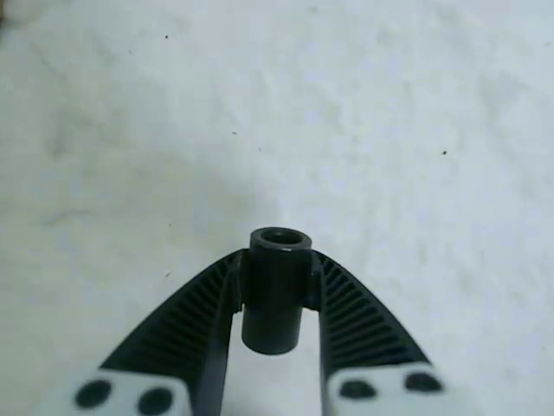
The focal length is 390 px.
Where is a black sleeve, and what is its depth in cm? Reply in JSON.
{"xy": [275, 290], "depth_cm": 11.7}
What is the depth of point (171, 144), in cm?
14.3
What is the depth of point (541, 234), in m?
0.148
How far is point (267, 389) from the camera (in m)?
0.170
